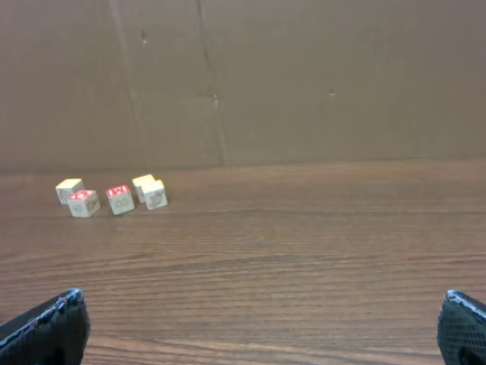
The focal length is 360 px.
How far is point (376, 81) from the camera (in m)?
0.55
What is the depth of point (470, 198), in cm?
46.9
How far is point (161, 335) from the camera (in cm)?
32.4
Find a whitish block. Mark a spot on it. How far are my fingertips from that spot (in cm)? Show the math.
Where the fingertips would meet: at (260, 309), depth ≈ 9.5 cm
Whitish block: at (83, 202), depth ≈ 52.5 cm
Ahead = object depth - fingertip depth = 52.5 - 9.5 = 43.0 cm
Right of the fingertips ≈ -25.8 cm
Down from the fingertips ≈ 0.2 cm
Straight-line distance = sqrt(ahead^2 + right^2 + down^2) = sqrt(43.0^2 + (-25.8)^2 + 0.2^2) = 50.1 cm
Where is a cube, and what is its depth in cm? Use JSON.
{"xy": [119, 194], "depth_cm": 52.3}
